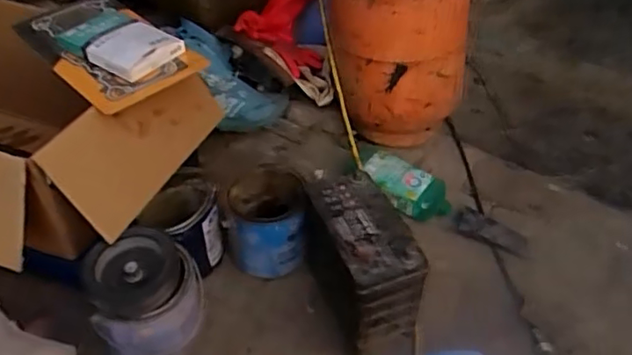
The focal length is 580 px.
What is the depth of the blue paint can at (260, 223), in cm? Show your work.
Edge pixels: (265, 167), (265, 279)
Physical size ≈ 21.2 cm
Apparent size = 279 - 167 = 112 px
Depth = focal length * physical size / apparent size = 580 * 21.2 / 112 = 109.8 cm
